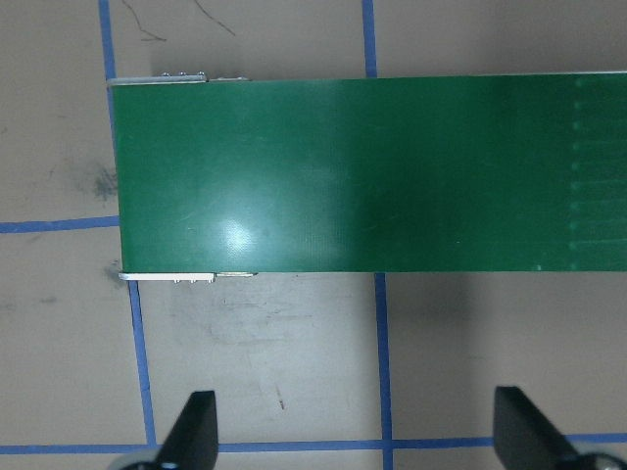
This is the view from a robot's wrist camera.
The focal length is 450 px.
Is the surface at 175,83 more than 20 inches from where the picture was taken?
No.
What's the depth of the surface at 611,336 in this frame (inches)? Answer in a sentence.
From the viewpoint of this photo, the surface at 611,336 is 16.7 inches away.
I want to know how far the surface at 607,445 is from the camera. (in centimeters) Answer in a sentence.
The depth of the surface at 607,445 is 43.8 centimeters.
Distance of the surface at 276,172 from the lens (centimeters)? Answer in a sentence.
In this image, the depth of the surface at 276,172 is roughly 36.0 centimeters.
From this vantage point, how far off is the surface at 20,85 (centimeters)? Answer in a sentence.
The camera is separated from the surface at 20,85 by 43.2 centimeters.
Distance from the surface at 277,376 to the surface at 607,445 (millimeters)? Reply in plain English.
Straight-line distance, the surface at 607,445 to the surface at 277,376: 329 millimeters.
